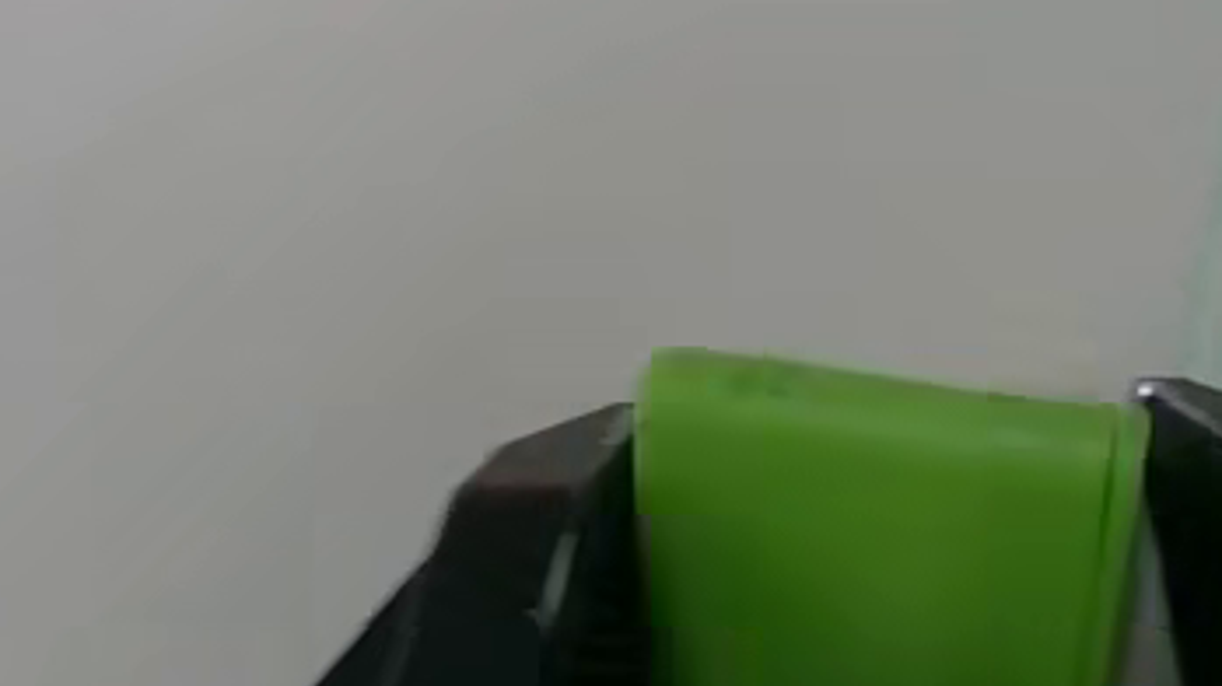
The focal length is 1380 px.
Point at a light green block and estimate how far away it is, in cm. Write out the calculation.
Location: (873, 624)
Edges: (649, 595), (1117, 658)
Size in pixels = sqrt((1117 - 649)^2 + (658 - 595)^2) = 472 px
Real size ≈ 2.9 cm
Distance = focal length * real size / size in pixels = 1380 * 2.9 / 472 = 8.5 cm
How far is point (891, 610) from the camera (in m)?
0.083
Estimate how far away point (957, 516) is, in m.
0.081
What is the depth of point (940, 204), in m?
0.127
